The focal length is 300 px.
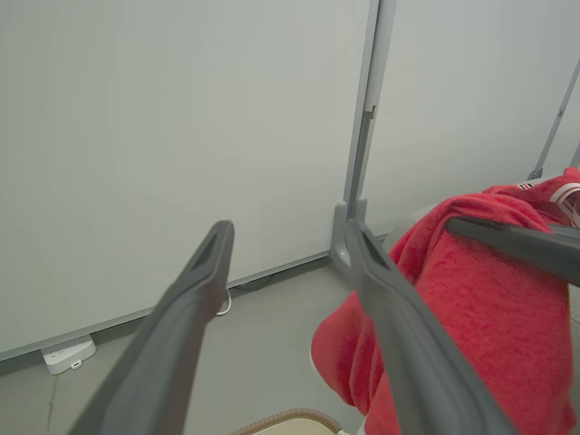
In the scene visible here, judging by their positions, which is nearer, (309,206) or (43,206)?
(43,206)

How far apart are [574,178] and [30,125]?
818 millimetres

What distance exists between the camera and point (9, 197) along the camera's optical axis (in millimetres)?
471

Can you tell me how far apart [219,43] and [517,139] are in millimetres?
1275

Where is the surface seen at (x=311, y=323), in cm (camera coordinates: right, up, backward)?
(5.6, -27.6, -77.3)

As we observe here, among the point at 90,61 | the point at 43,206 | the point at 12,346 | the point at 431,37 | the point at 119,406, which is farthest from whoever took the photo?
the point at 431,37

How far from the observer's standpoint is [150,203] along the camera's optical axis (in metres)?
0.588

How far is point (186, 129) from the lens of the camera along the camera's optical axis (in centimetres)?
55.9

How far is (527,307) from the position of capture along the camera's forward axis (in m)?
0.140

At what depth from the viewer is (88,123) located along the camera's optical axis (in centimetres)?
48.0

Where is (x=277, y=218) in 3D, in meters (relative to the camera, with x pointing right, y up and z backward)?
(-0.031, -0.002, -0.764)

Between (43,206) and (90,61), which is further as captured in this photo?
(43,206)

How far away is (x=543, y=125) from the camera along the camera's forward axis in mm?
1245

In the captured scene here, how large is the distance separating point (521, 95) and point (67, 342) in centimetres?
160.1

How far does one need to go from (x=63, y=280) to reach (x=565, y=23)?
68.25 inches

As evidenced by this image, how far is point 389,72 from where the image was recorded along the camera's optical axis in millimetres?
728

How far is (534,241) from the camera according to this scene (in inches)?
5.28

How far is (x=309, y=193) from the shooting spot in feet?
2.561

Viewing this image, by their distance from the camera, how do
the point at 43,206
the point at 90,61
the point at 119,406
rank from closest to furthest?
the point at 119,406
the point at 90,61
the point at 43,206

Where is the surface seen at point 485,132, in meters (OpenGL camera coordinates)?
(0.723, 0.314, -1.050)

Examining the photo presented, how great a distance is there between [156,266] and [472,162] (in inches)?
44.63

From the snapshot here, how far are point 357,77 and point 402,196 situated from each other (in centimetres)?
45.3

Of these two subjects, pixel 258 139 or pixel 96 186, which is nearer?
pixel 96 186
